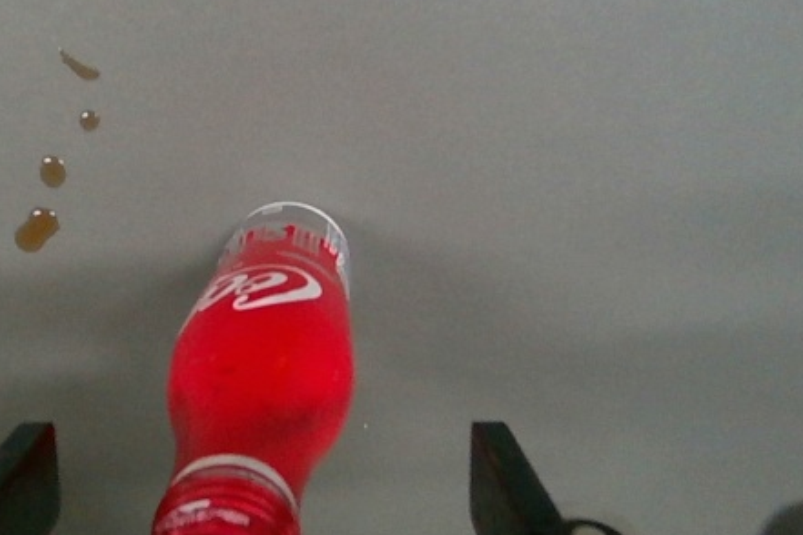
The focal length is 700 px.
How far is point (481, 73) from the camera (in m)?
0.284
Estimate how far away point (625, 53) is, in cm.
28.1
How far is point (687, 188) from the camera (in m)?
0.292
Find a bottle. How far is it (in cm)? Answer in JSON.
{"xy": [254, 441], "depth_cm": 14.9}
